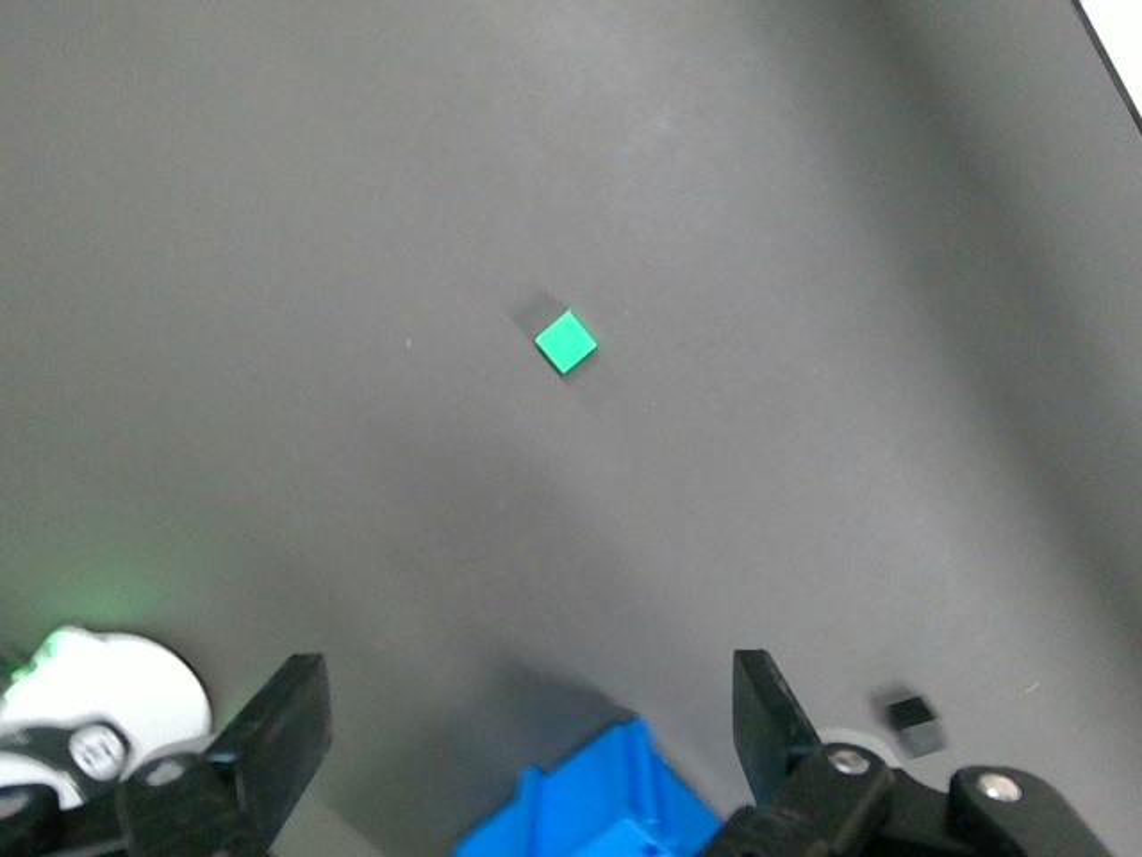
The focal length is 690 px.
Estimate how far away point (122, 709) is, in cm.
59.8
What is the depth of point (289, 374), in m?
0.587
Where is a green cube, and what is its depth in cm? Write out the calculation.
Location: (564, 343)
Endpoints: (547, 358), (584, 327)
Apparent size = sqrt((584 - 547)^2 + (358 - 327)^2) = 48 px
Real size ≈ 3.8 cm
Distance = focal length * real size / apparent size = 690 * 3.8 / 48 = 54.6 cm
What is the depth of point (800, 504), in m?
0.604
